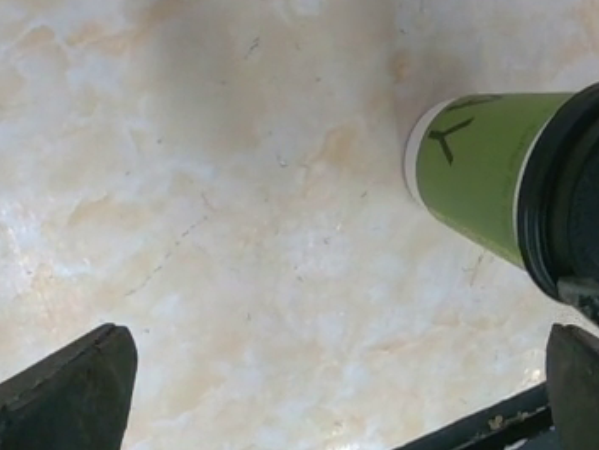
### How far back from the lens is the spot at pixel column 557, row 194? Roughly is fine.
Close to 257 millimeters.

### Along the viewing direction, how far away is the spot at pixel column 163, row 163? Roughly is fine.
317 millimeters, roughly.

### From the camera's point of view, how much farther is the spot at pixel column 253, row 393 than the spot at pixel column 572, row 233? Roughly is fine.
106 millimeters, approximately.

### I'd like the distance from the camera to the spot at pixel column 282, row 129. Roughly is fine.
About 334 millimeters from the camera.

### Let me check the distance from the spot at pixel column 386, row 306 to the spot at pixel column 387, row 11. Roughly is fine.
148 millimeters

